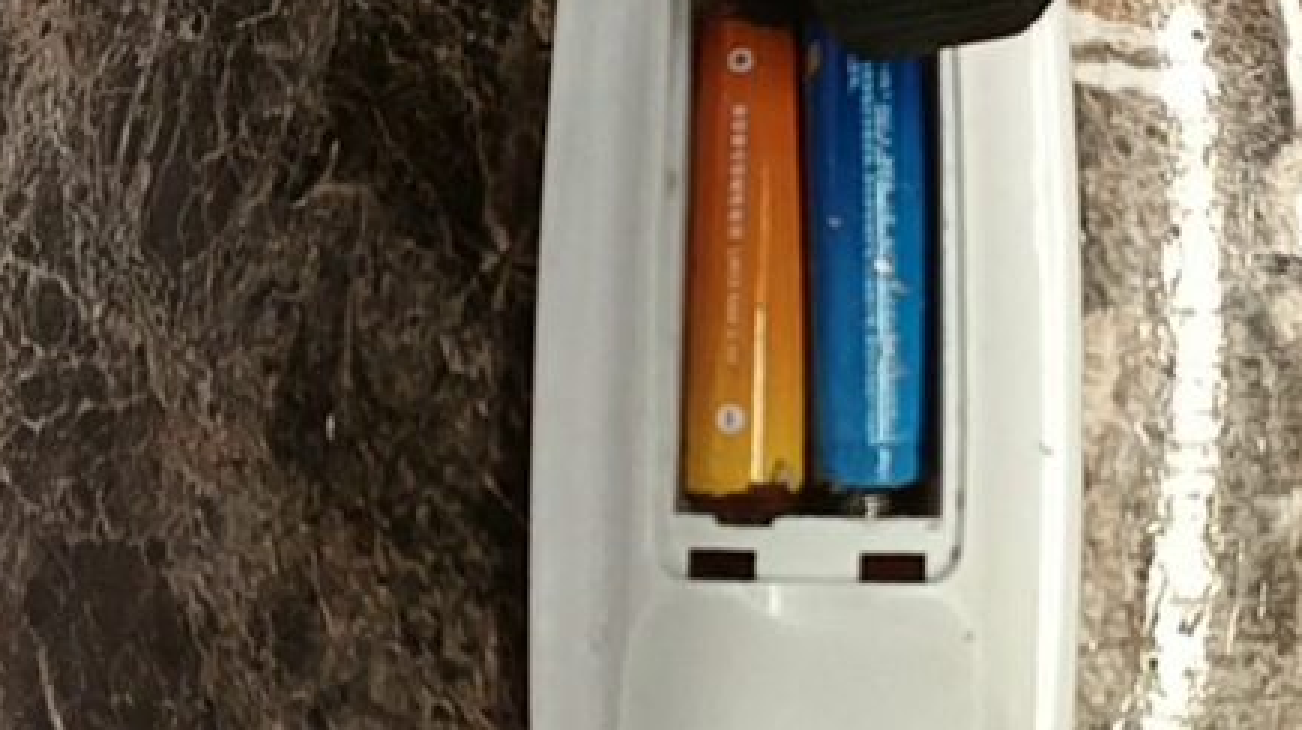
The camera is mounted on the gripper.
depth from camera for the blue battery at (869, 189)
A: 25.2 centimetres B: 14.6 centimetres C: 4.9 centimetres D: 8.4 centimetres

D: 8.4 centimetres

How long is it, the orange battery at (743, 429)?
A: 2.3 centimetres B: 4.0 centimetres

B: 4.0 centimetres

Where along the depth axis is the orange battery at (743, 429), counting from the camera?
A: 8.3 centimetres B: 4.6 centimetres C: 14.8 centimetres D: 26.5 centimetres

A: 8.3 centimetres

What is the Euclidean distance between the blue battery at (869, 189) and the orange battery at (743, 429)?

2.2 centimetres

